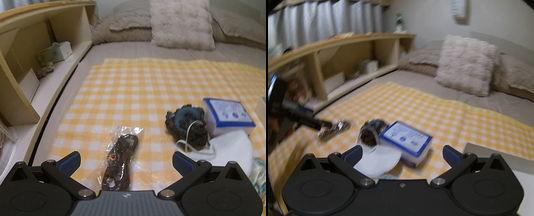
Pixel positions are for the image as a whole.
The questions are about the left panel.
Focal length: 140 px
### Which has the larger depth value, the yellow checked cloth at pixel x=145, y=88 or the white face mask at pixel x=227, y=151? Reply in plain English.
My answer is the yellow checked cloth.

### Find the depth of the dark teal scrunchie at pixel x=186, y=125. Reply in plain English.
Approximately 8.8 inches.

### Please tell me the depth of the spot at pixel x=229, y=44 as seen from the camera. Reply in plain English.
About 28.6 inches.

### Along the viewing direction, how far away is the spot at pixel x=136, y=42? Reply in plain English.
I'd say 29.2 inches.

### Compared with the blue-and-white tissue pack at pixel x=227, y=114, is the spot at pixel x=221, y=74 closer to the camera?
nope

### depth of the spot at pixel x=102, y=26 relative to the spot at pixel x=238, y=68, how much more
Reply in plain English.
Estimated 9.6 inches.

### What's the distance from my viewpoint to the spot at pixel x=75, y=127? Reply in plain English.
Estimated at 11.0 inches.

